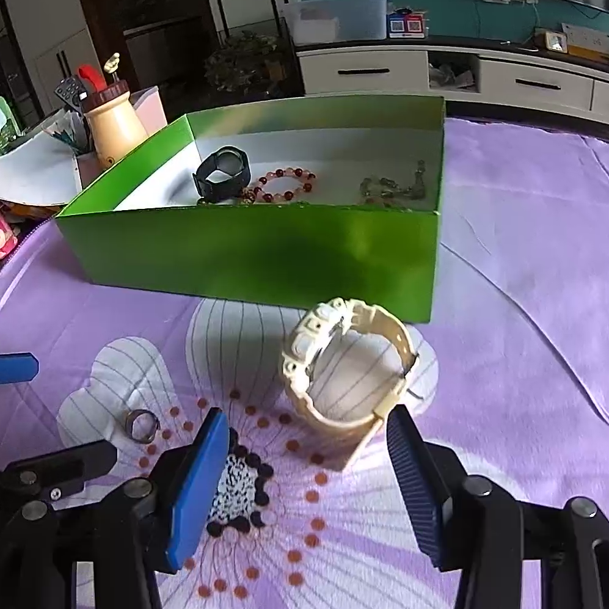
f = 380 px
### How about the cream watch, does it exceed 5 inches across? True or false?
False

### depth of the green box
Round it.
About 8 inches

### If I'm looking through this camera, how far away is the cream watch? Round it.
About 7 inches

